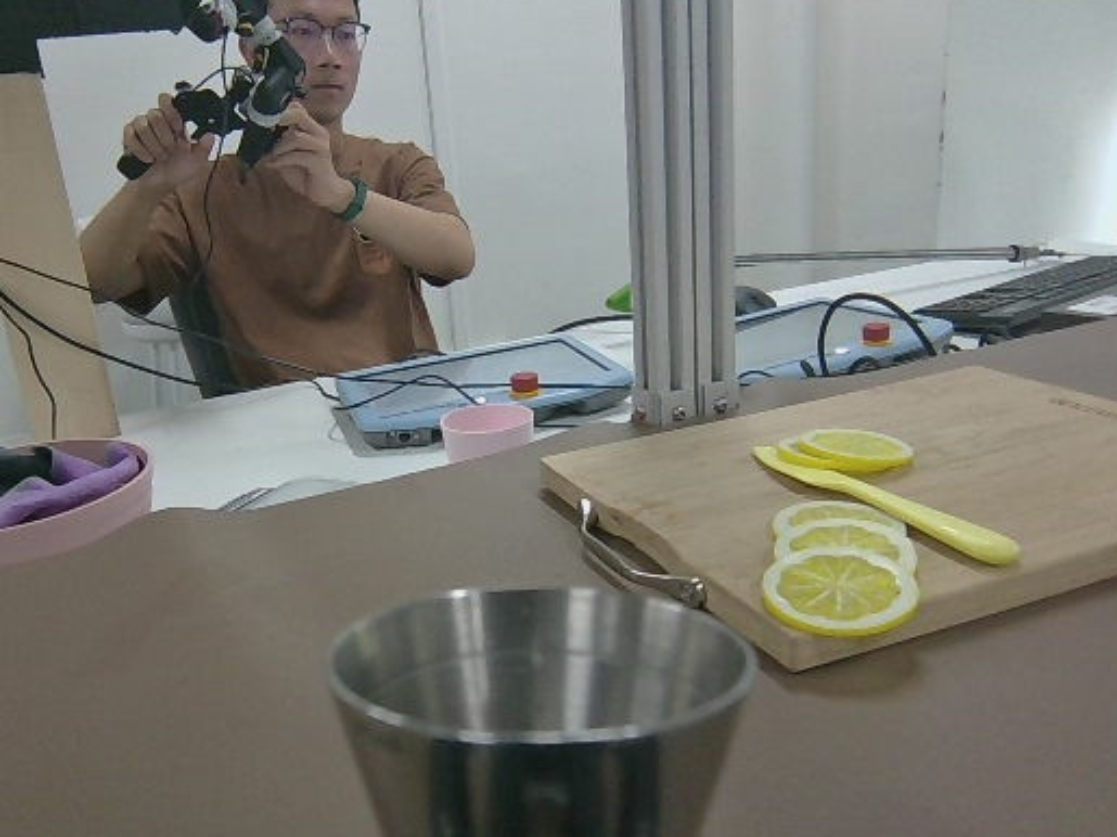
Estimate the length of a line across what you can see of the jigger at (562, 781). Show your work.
Physical size ≈ 5.8 cm
Opposite edges: (365, 781), (714, 781)
Apparent size = 714 - 365 = 349 px
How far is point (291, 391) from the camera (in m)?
1.26
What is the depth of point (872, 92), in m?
2.40
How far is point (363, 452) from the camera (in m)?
1.01
